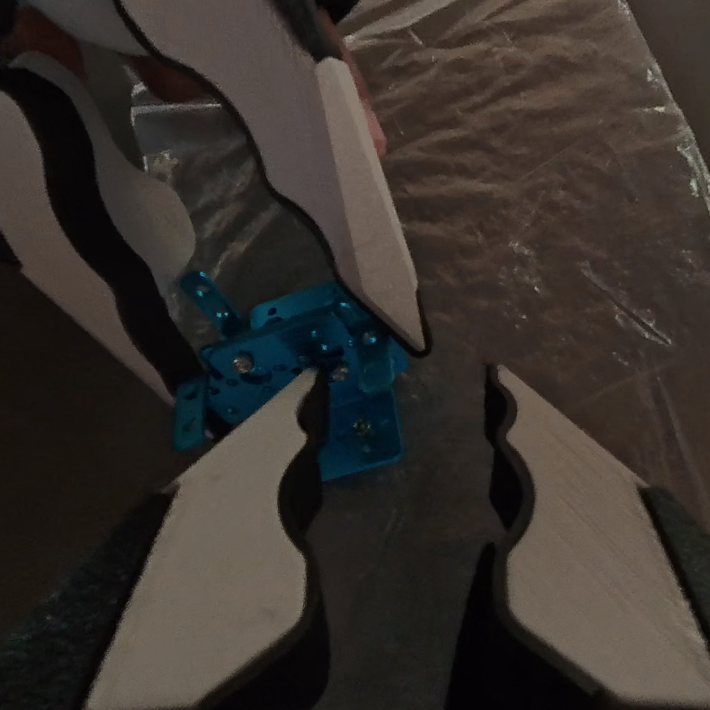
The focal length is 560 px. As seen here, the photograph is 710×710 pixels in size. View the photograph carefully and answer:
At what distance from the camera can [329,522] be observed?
16.0cm

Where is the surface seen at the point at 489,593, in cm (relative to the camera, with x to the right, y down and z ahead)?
(3.7, 6.5, 14.0)

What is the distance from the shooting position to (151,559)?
8.1cm

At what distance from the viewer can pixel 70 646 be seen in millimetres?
68

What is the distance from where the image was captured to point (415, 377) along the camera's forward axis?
0.170 m

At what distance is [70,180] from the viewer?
149 millimetres

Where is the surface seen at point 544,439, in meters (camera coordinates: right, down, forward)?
(0.036, 0.017, 0.100)

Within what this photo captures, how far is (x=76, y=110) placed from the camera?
15.1cm

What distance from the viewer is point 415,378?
0.170 meters

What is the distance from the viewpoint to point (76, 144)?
14.9 centimetres

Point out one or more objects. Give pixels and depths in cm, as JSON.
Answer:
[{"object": "bracket", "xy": [361, 433], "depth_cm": 15.6}]
